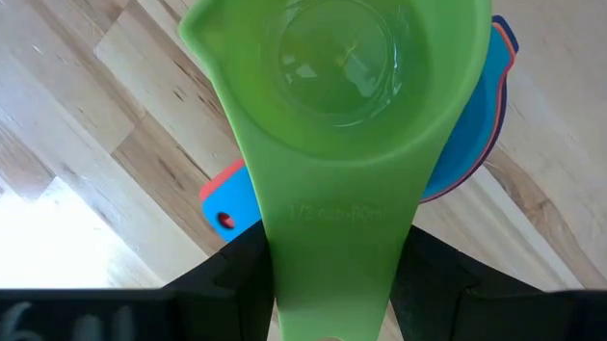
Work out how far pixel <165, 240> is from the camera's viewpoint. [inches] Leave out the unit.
8.7

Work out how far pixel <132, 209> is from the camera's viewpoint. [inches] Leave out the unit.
8.6

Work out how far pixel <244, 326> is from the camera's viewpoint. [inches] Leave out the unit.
2.4

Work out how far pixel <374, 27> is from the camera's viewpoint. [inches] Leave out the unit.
3.1

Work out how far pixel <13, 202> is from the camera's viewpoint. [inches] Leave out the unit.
9.1

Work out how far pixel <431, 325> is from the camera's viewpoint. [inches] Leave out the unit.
2.8

